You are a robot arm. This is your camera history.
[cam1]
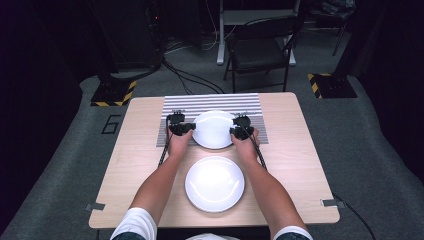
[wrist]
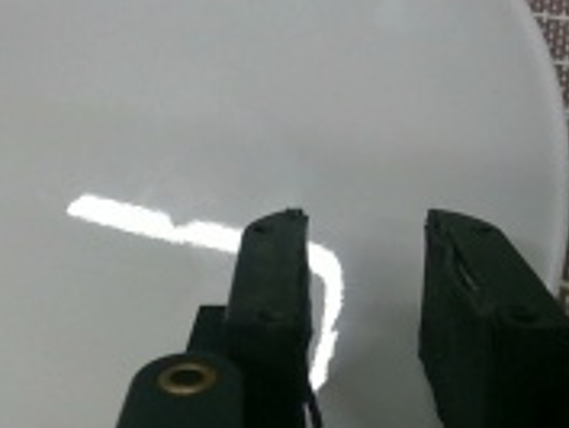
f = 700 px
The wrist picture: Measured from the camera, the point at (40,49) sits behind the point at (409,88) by 0.027 meters.
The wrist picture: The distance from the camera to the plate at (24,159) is 0.158 meters.
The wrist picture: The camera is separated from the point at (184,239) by 0.142 meters.
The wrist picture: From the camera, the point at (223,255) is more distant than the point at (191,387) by 0.062 meters.
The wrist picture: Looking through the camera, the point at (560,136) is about 0.118 meters away.
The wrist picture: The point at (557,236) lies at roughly 0.093 meters from the camera.
